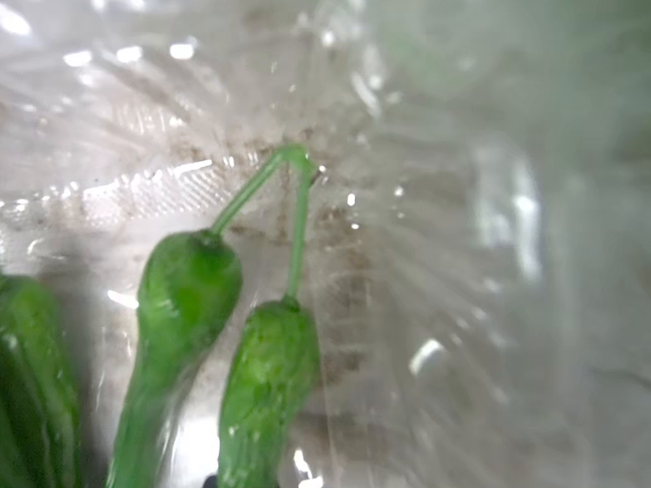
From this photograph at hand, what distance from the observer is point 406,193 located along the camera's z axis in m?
0.100

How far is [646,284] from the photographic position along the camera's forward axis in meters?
0.106

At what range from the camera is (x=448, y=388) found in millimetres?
109

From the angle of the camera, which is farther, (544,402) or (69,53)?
(544,402)

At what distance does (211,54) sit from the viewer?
0.092 meters

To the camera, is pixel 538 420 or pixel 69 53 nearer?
pixel 69 53

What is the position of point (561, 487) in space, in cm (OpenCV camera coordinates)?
(5.6, 5.6, 11.4)

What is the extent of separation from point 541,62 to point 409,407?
0.077 metres

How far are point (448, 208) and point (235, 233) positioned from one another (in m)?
0.049

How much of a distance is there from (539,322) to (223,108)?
0.086 m

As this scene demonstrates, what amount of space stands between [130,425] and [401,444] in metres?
0.068

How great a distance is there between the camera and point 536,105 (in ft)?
0.321

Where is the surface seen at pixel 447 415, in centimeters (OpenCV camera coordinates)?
(2.9, 4.0, 11.0)

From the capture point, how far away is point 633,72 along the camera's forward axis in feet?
0.321

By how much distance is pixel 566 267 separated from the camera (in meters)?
0.104

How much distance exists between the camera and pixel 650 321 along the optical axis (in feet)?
0.352

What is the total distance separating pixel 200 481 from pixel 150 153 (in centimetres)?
8.6

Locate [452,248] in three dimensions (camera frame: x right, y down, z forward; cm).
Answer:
(2.7, 0.1, 10.2)

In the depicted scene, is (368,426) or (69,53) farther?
(368,426)

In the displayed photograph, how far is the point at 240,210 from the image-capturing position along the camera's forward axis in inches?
3.87

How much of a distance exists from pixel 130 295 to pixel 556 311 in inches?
4.02
